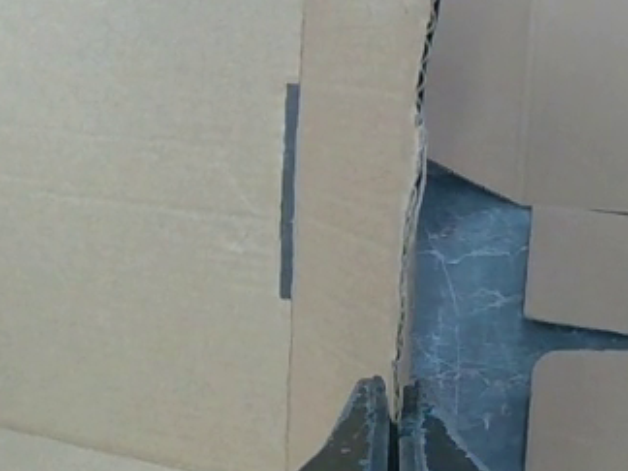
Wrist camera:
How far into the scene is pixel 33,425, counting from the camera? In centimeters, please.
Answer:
approximately 29.4 cm
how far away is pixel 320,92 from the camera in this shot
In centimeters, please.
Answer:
approximately 22.0 cm
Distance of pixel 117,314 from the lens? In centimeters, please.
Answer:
approximately 27.0 cm
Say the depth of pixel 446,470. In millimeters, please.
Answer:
approximately 97 mm
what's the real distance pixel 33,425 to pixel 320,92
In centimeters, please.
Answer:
approximately 15.9 cm
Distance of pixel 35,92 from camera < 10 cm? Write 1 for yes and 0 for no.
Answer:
0
